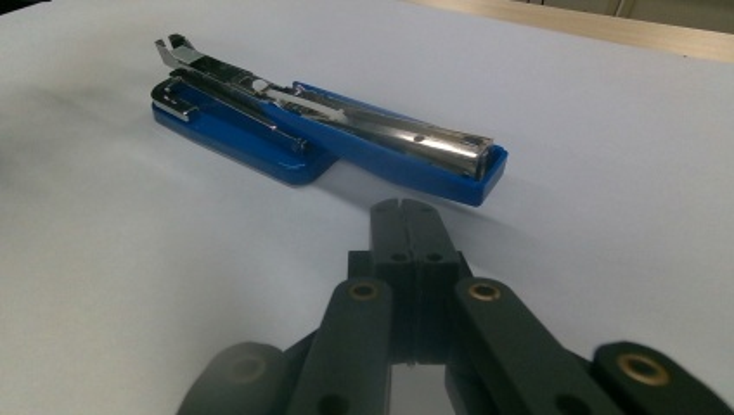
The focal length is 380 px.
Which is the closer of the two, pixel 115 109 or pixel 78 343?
pixel 78 343

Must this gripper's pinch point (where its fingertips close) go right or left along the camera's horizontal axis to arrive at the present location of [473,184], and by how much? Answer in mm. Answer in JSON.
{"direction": "right", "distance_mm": 28}

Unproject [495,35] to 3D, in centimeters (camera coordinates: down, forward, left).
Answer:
(-12.8, 27.9, -9.6)

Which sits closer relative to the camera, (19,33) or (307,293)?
(307,293)

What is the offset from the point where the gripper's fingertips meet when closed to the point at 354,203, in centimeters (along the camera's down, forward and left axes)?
(-0.8, 6.3, 1.5)

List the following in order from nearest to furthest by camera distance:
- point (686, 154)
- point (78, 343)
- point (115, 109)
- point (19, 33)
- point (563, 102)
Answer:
point (78, 343) → point (686, 154) → point (563, 102) → point (115, 109) → point (19, 33)

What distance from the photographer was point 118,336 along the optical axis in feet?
0.460

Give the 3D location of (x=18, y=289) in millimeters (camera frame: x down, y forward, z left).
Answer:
(35, 158, 147)

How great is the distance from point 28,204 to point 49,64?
0.601 feet

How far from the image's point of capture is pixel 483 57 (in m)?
0.257

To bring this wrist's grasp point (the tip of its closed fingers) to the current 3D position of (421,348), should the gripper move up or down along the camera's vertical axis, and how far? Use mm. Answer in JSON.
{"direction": "down", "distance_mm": 21}

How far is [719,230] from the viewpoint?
0.490 feet

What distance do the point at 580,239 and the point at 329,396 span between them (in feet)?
0.462

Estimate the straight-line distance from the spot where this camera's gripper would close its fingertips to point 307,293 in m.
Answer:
0.053

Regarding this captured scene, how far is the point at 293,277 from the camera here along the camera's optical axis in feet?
0.496

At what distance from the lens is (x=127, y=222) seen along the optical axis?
179 millimetres

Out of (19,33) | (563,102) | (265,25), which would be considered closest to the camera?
(563,102)

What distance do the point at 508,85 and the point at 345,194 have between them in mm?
130

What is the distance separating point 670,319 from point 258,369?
142 millimetres

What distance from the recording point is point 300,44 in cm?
29.5

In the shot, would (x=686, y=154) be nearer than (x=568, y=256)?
No

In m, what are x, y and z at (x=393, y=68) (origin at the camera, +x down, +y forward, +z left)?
(-0.095, 0.257, -0.019)

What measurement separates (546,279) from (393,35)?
0.736 feet

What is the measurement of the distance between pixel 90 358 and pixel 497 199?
6.82 inches

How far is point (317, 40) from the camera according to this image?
0.296 m

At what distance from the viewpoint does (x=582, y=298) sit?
135 mm

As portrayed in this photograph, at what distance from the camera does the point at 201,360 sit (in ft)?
0.432
